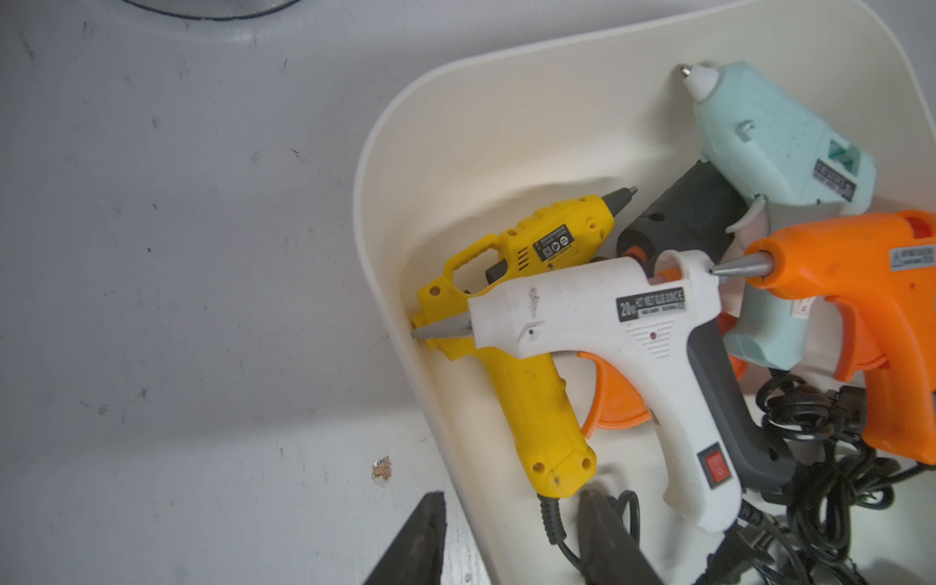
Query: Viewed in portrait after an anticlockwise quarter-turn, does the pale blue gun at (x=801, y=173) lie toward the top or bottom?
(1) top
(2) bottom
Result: 1
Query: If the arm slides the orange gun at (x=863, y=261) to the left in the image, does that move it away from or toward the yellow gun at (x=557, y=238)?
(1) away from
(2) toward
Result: 2
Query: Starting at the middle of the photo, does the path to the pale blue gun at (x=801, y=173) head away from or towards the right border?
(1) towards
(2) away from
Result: 1
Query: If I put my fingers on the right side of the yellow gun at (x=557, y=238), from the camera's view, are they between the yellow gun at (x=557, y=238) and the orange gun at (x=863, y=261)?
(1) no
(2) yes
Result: 2
